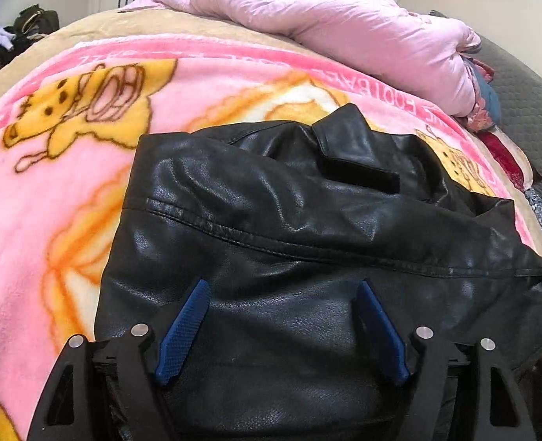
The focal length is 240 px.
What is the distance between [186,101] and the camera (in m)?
0.219

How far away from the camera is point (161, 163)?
0.414 ft

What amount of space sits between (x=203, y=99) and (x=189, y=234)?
0.178 meters

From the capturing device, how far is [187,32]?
0.458 metres

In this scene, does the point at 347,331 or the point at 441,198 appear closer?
the point at 347,331

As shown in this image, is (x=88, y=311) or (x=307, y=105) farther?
(x=307, y=105)

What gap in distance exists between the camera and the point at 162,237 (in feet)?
0.373

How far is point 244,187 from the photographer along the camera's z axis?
0.126m

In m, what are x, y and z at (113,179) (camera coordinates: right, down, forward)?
(-0.117, -0.030, 0.149)

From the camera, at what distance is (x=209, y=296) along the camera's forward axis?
107 mm

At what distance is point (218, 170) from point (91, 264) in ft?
0.312

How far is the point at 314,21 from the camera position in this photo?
19.88 inches

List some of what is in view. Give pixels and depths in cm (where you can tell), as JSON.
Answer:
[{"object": "black leather jacket", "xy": [282, 224], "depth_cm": 12.0}, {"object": "pink cartoon blanket", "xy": [46, 192]}, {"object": "rolled lilac duvet", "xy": [360, 23], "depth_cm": 44.7}]

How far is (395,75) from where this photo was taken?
1.748 ft

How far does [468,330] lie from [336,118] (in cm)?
21.7

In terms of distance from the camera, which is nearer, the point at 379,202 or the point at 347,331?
the point at 347,331

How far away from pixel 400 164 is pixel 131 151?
263mm

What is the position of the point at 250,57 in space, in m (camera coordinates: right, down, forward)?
(-0.037, -0.268, 0.333)
